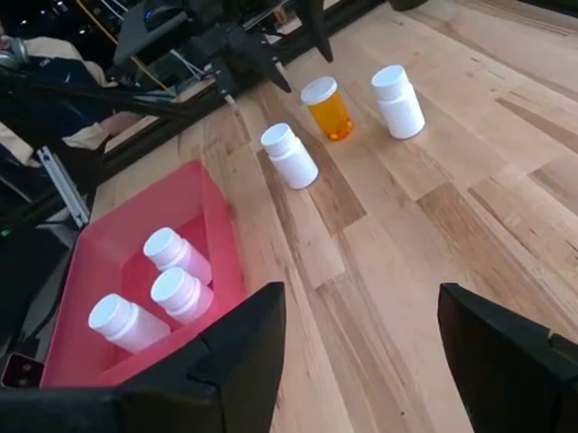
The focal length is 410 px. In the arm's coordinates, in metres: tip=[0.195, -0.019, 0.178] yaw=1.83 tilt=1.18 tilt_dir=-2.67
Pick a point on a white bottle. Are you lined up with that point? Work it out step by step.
White bottle: at (399, 102)
Going straight down, the gripper lands: below the picture
Error right in the picture ≈ 0.001 m
Error up in the picture ≈ 0.326 m
Picture right, in the arm's axes = (cos(yaw), sin(yaw)) = (cos(1.83), sin(1.83)) = (-0.256, 0.967)
Picture up, in the arm's axes = (-sin(yaw), cos(yaw)) = (-0.967, -0.256)
Move = error right × picture right + error up × picture up = 0.001 × (-0.256, 0.967) + 0.326 × (-0.967, -0.256) = (-0.315, -0.082) m
Goal = tip + move = (0.195, -0.019) + (-0.315, -0.082) = (-0.120, -0.101) m
Length of the move = √((-0.315)² + (-0.082)²) = 0.325 m
Lined up (within 0.02 m)? 0.325 ≥ 0.02, so no
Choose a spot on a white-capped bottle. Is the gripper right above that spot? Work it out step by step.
White-capped bottle: at (183, 296)
Going straight down, the gripper lands: below the picture
Error right in the picture ≈ -0.215 m
Error up in the picture ≈ 0.143 m
Picture right, in the arm's axes = (cos(yaw), sin(yaw)) = (cos(1.83), sin(1.83)) = (-0.256, 0.967)
Picture up, in the arm's axes = (-sin(yaw), cos(yaw)) = (-0.967, -0.256)
Move = error right × picture right + error up × picture up = -0.215 × (-0.256, 0.967) + 0.143 × (-0.967, -0.256) = (-0.083, -0.245) m
Goal = tip + move = (0.195, -0.019) + (-0.083, -0.245) = (0.112, -0.264) m
Length of the move = √((-0.083)² + (-0.245)²) = 0.259 m
Lined up (within 0.02 m)? 0.259 ≥ 0.02, so no
